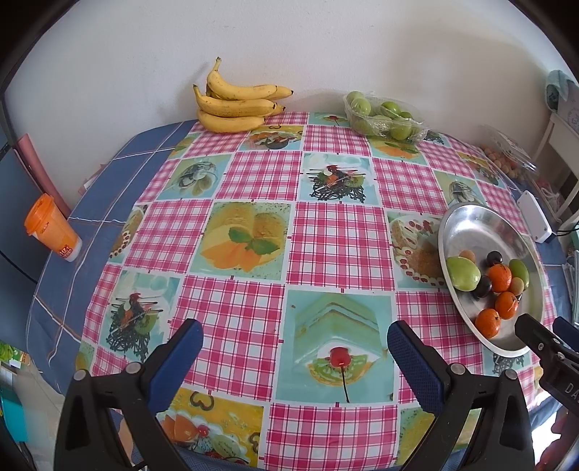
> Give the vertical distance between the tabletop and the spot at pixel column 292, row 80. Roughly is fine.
~85 mm
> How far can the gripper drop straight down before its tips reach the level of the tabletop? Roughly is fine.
~92 mm
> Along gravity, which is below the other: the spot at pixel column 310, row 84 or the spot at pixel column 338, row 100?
The spot at pixel column 338, row 100
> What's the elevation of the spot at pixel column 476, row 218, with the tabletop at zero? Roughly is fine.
~16 mm
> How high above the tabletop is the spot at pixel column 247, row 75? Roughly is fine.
~106 mm
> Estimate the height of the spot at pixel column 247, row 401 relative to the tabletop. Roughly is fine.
~0 mm
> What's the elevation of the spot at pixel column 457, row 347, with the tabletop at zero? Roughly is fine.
~0 mm
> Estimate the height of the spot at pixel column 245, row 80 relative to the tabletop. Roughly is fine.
~95 mm
